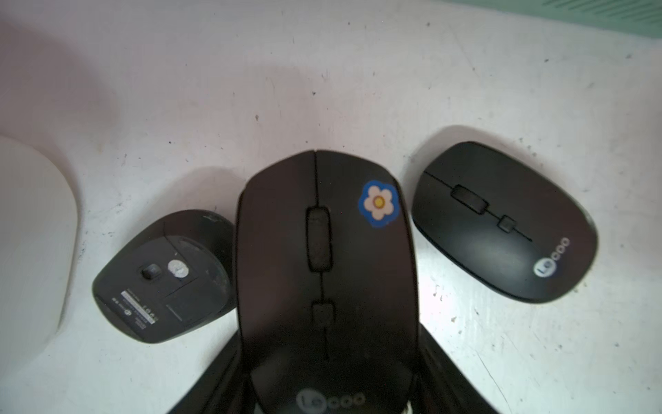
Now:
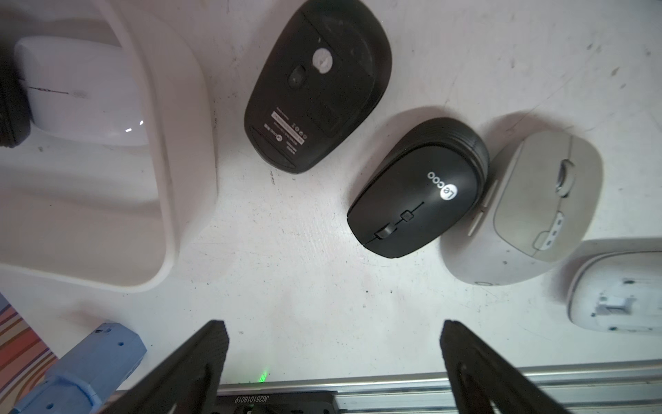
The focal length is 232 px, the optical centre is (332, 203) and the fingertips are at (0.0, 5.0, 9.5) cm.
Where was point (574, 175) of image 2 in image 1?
out of view
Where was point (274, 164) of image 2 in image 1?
[121, 331]
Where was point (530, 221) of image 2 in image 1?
out of view
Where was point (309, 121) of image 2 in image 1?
[162, 307]
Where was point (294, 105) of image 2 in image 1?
[147, 292]
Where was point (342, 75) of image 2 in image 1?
[197, 285]
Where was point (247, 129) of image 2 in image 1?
[94, 295]
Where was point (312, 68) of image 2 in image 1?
[167, 271]
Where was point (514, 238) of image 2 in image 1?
out of view
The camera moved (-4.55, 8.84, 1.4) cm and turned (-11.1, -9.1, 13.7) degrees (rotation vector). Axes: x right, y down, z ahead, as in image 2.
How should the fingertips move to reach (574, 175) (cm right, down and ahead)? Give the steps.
Match in image 1: out of view, so can't triangulate
Estimated depth ≈ 12.4 cm
Right of the camera = (x - centre x) × depth / focal length = (574 - 332) × 12.4 / 232 = 12.9 cm
Down from the camera = (y - centre y) × depth / focal length = (175 - 203) × 12.4 / 232 = -1.5 cm
Offset = (right, down, depth) - fingertips = (12.9, -1.5, 12.4) - (0.0, 5.0, 9.5) = (12.9, -6.5, 2.9) cm
If I closed now, would that point be between the fingertips? no
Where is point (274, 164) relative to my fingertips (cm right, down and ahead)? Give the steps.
Match in image 1: (121, 331)
Lens distortion: small
Corrected for the turn = (121, 331) rotated by (11.1, 9.1, -13.7) degrees = (218, 301)
Parallax in y = 301 - 164 = 137 px
Pixels from centre = 301 - 203 = 98 px
Depth = (focal length × move down - pixels from centre × move ahead) / parallax = (232 × 8.84 - 98 × 1.4) / 137 = (2050.88 - 137.2) / 137 = 1913.68 / 137 = 14.0 cm
Right of the camera = (x - centre x) × depth / focal length = (274 - 332) × 14.0 / 232 = -3.5 cm
Down from the camera = (y - centre y) × depth / focal length = (164 - 203) × 14.0 / 232 = -2.4 cm
Offset = (right, down, depth) - fingertips = (-3.5, -2.4, 14.0) - (0.0, 5.0, 9.5) = (-3.5, -7.4, 4.5) cm
If I closed now, would that point be between the fingertips? no
